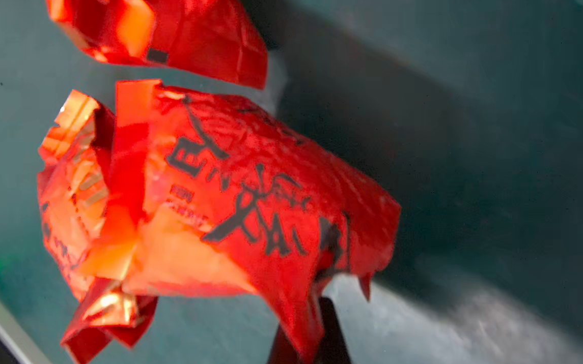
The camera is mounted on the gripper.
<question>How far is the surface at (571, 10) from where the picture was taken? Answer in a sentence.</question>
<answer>The range from the camera to the surface at (571, 10) is 7 centimeters.</answer>
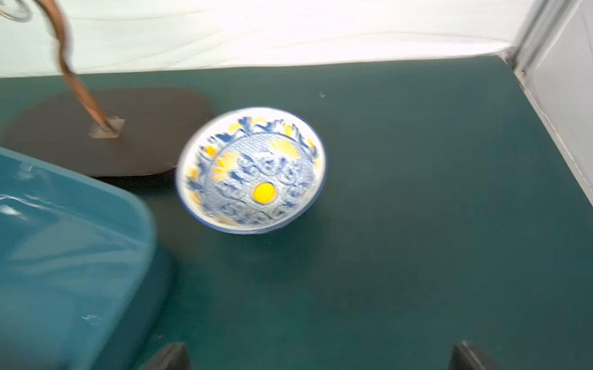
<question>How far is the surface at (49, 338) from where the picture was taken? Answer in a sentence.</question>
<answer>The range from the camera to the surface at (49, 338) is 24 centimeters.</answer>
